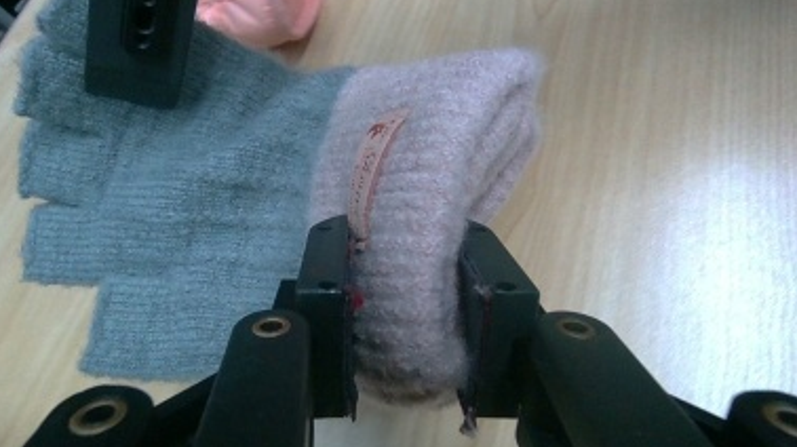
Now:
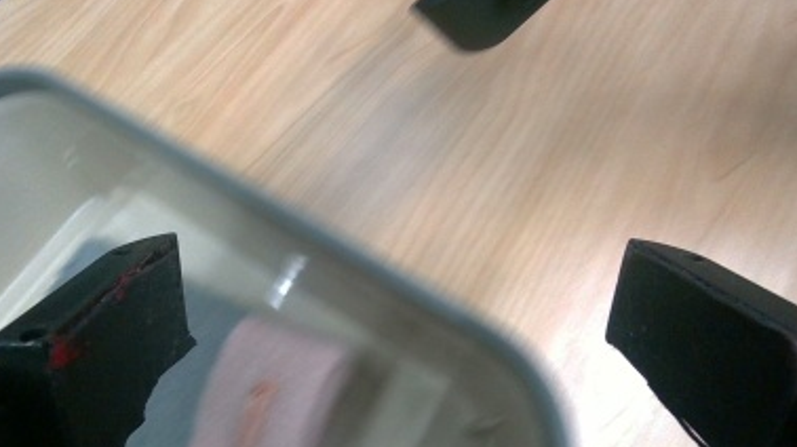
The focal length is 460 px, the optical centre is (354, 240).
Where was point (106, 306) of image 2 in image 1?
on the gripper
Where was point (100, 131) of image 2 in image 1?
out of view
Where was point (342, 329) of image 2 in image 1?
out of view
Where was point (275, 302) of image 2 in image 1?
out of view
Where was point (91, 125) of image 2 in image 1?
out of view
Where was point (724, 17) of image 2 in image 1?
[465, 42]
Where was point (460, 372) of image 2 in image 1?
out of view
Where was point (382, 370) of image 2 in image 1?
out of view
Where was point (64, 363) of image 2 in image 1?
on the gripper
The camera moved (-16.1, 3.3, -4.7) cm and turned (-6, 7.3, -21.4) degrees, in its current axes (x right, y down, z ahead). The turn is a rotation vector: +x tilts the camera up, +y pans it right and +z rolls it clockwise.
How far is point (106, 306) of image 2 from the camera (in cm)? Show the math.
In image 1: it moves with the camera, so can't triangulate
Depth by eye: about 6.6 cm
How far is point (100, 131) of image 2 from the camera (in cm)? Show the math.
In image 1: out of view, so can't triangulate
Depth by eye: about 20.0 cm
